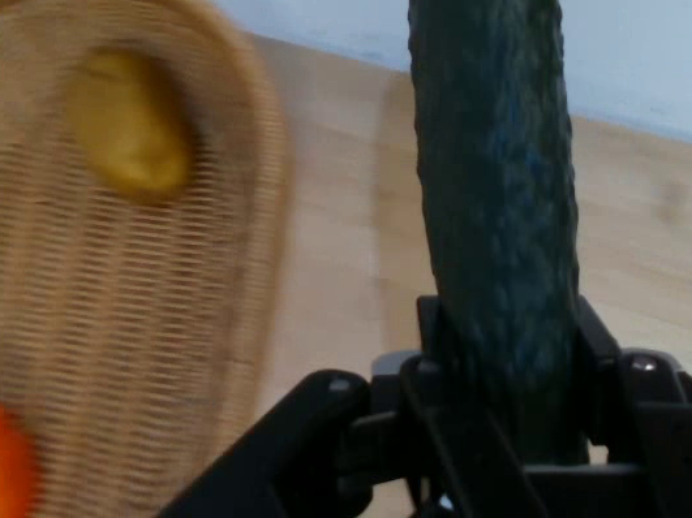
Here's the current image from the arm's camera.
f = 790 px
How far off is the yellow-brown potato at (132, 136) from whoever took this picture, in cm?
About 40.4 cm from the camera.

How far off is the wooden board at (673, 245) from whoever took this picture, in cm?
About 39.1 cm from the camera.

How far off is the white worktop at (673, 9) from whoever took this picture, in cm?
About 44.1 cm from the camera.

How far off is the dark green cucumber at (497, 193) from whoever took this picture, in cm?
About 14.4 cm from the camera.

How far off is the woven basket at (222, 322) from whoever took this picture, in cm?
About 41.7 cm from the camera.

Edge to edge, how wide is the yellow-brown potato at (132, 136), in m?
Probably around 0.058 m.

